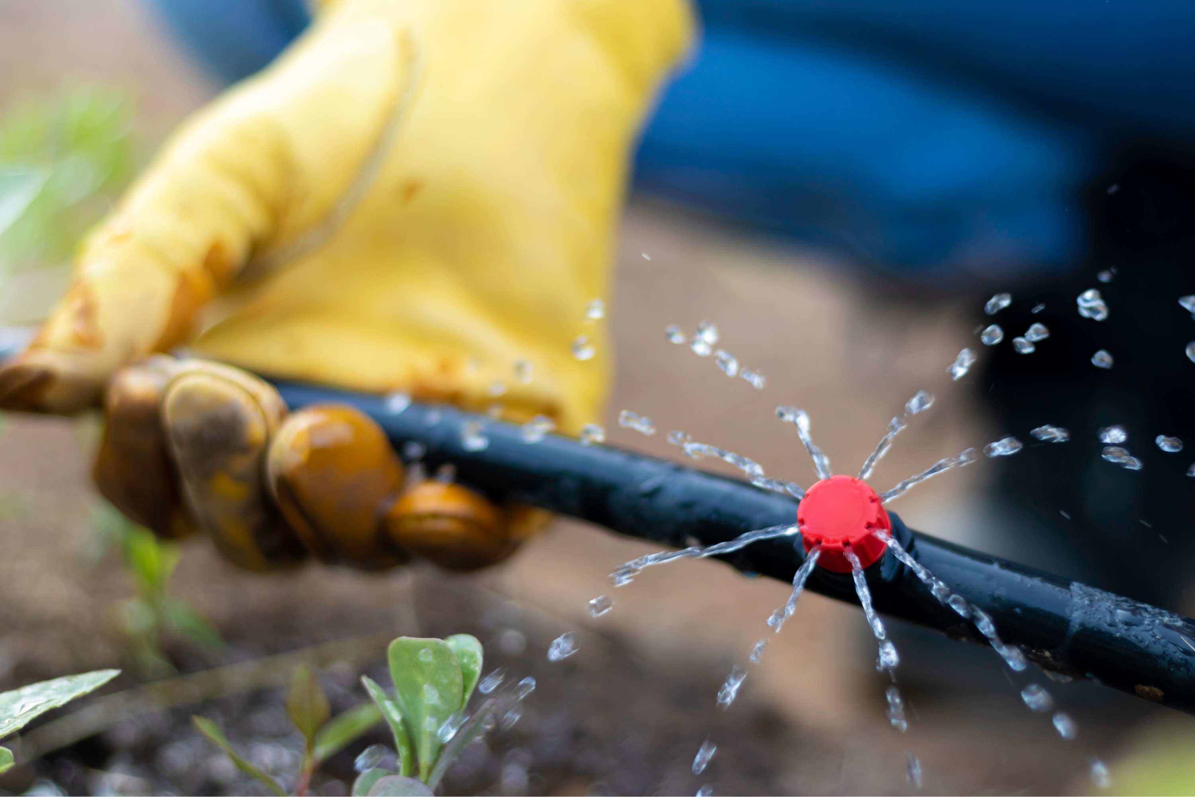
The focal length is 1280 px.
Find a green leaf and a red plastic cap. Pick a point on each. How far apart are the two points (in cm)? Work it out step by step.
Green leaf: at (426, 692), depth ≈ 19.6 cm
Red plastic cap: at (843, 522), depth ≈ 20.5 cm
Gap across the image ≈ 7.0 cm
Depth gap = 20.5 − 19.6 = 0.9 cm
Straight-line distance = √(gap across the image² + depth gap²) = √(7.0² + 0.9²) = 7.1 cm
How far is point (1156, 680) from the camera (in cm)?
20.1
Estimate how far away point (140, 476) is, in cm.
30.2
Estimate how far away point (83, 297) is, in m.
0.293
